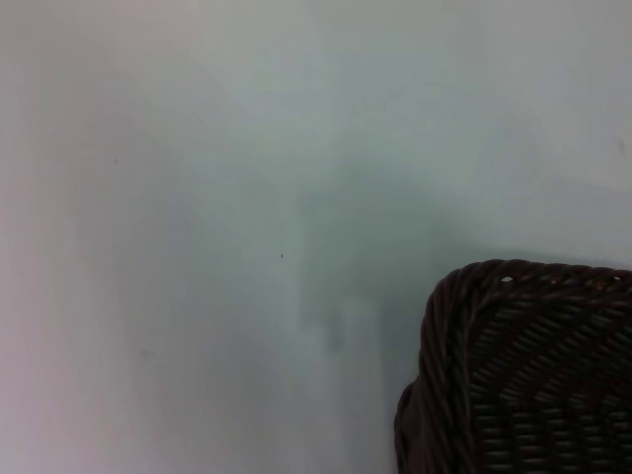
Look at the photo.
camera range to the basket at [523, 376] (centimetres) = 29.6
deeper object, the spot at pixel [179, 333] vs the spot at pixel [438, 387] = spot at pixel [179, 333]
the spot at pixel [179, 333] to the basket at [523, 376] straight line (centimetres) = 16.8
the spot at pixel [178, 128] ↔ the spot at pixel [515, 232] distance (centimetres) = 20.7
estimated 3D distance, the spot at pixel [622, 427] to the spot at pixel [61, 281] (centimetres) = 28.8
